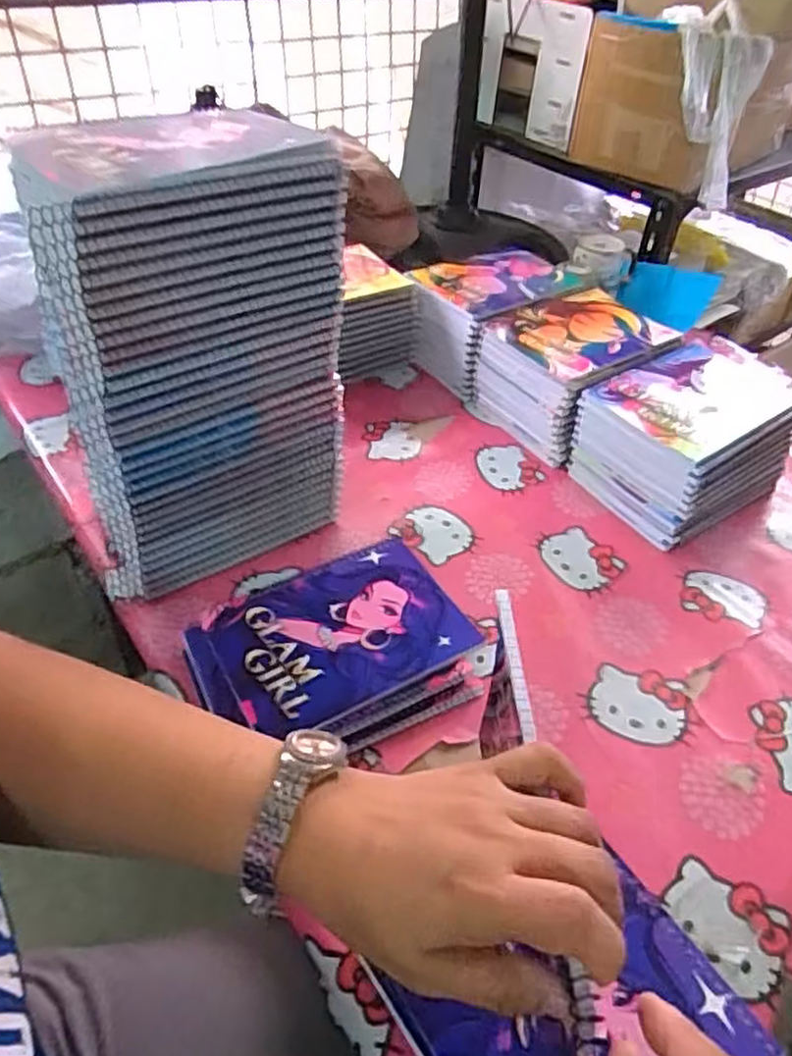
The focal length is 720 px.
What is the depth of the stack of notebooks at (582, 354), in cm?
89.8
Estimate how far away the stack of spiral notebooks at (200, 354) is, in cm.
62.0
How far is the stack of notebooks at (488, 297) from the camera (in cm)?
99.2
